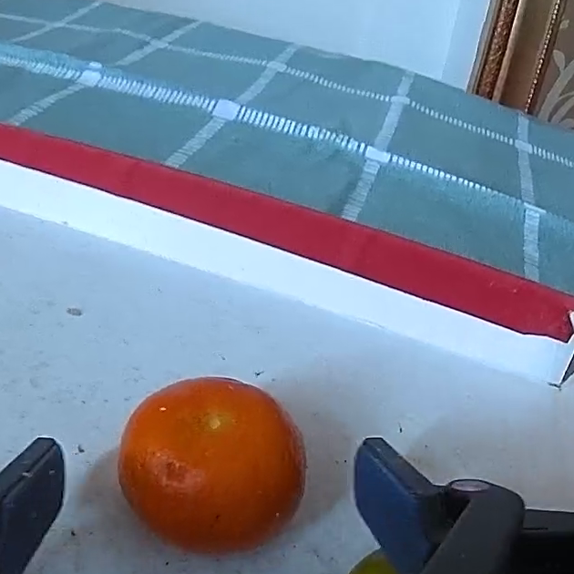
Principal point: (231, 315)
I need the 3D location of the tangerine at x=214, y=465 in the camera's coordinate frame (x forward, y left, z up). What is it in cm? [15.0, -0.1, -3.9]
